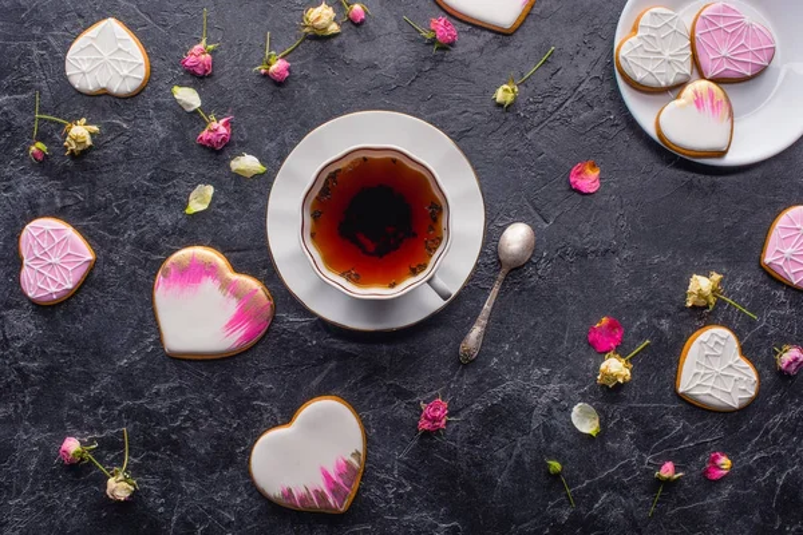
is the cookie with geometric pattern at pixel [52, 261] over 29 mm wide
yes

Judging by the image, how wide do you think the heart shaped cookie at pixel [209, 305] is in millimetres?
83 mm

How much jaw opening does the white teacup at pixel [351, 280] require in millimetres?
100 mm

